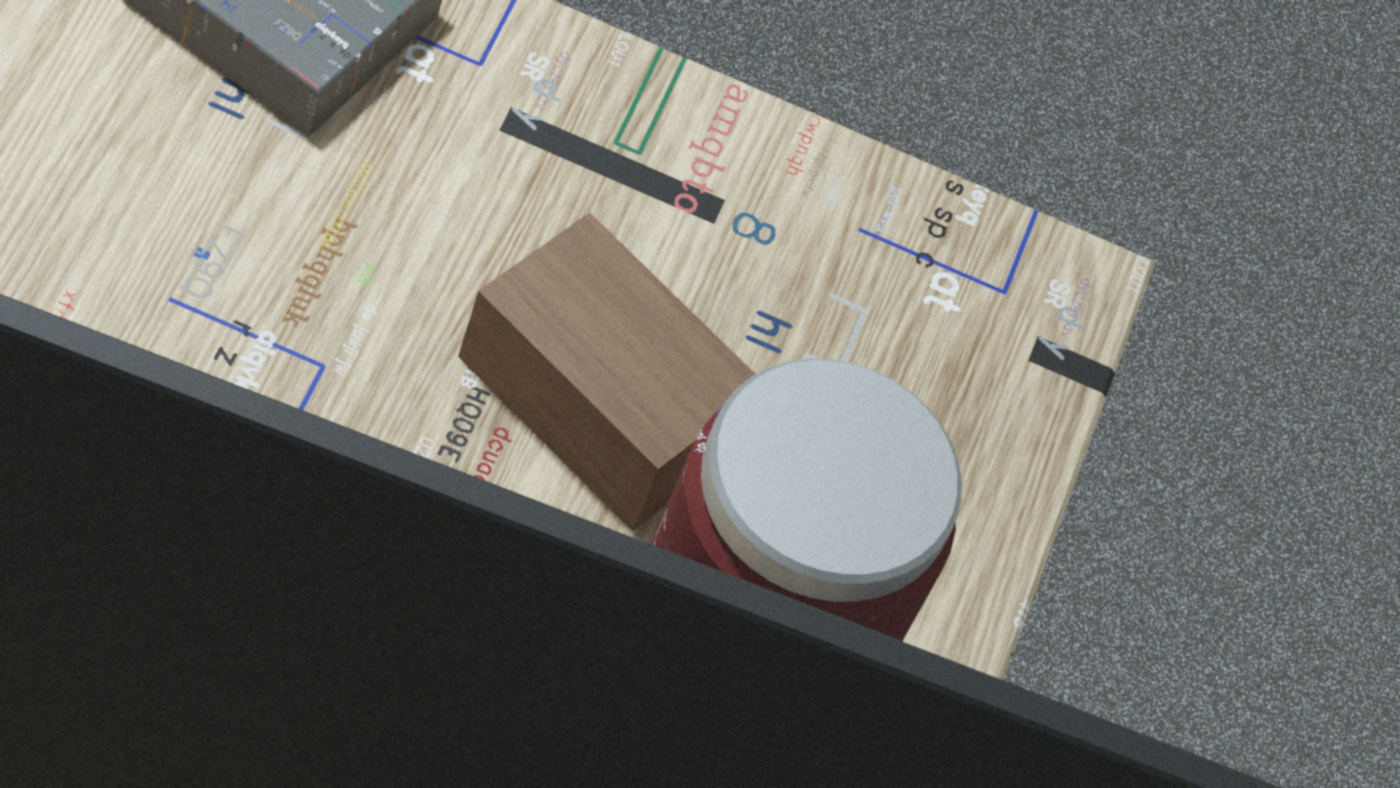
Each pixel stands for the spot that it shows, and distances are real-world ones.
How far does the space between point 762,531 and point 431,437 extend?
0.20 m

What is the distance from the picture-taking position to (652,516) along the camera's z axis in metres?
1.27

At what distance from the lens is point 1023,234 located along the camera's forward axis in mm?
1366

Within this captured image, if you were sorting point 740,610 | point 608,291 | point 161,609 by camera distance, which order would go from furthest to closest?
point 608,291
point 161,609
point 740,610

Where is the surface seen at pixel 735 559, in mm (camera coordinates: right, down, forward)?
(10, 48, 1116)

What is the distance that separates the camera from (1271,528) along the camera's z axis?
2.39 metres

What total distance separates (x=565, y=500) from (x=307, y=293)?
4.47 inches

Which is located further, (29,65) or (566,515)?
(29,65)

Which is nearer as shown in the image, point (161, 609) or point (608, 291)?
point (161, 609)

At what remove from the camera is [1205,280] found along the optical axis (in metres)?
2.48

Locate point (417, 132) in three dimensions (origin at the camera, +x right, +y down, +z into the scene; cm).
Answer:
(-9.9, -9.1, 133.1)

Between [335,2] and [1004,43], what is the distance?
1275 millimetres

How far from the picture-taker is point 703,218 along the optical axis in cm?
133.9

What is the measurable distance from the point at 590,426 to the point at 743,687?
1.571 feet

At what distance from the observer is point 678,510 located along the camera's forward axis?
3.729 feet

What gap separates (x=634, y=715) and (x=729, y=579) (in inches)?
2.14

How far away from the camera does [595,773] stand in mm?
820

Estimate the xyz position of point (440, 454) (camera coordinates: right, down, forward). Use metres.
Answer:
(-0.086, 0.020, 1.264)

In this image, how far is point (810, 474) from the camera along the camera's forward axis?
111.7 centimetres

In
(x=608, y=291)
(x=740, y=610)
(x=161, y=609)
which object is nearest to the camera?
(x=740, y=610)

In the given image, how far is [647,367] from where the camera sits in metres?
1.25

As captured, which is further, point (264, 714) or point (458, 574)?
point (264, 714)

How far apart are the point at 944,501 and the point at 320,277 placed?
27.1 cm
